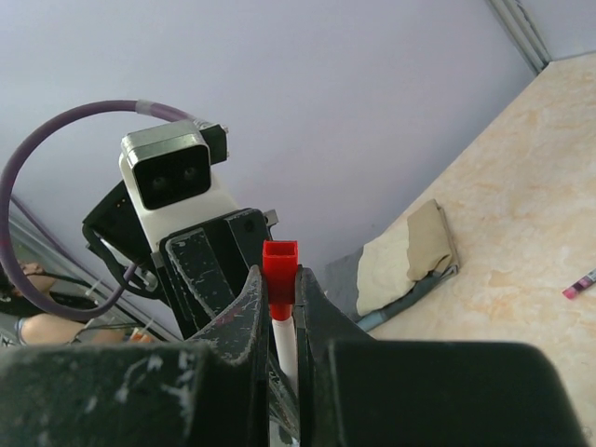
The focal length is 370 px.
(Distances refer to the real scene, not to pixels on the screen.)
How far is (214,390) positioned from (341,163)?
2.561 feet

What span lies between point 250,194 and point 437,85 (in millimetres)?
465

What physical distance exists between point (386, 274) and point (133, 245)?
441 mm

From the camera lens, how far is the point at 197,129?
200mm

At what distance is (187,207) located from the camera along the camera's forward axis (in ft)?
0.720

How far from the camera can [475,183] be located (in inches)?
25.75

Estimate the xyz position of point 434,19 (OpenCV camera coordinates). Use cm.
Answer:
(28.3, -43.0, 74.9)

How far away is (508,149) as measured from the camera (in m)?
0.651

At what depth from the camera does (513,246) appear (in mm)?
490

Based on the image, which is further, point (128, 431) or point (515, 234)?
point (515, 234)

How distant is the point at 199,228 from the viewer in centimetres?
20.7

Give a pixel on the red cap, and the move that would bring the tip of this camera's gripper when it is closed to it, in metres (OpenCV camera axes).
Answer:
(281, 265), offset (-0.002, -0.006, -0.016)

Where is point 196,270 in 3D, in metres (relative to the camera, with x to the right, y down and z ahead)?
(-0.053, 0.023, 0.193)

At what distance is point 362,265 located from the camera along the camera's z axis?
678 mm

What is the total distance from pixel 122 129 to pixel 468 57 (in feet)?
2.415

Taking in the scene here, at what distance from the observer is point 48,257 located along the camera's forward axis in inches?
29.64

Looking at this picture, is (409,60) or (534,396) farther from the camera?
(409,60)

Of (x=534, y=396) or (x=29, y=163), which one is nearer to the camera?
(x=534, y=396)
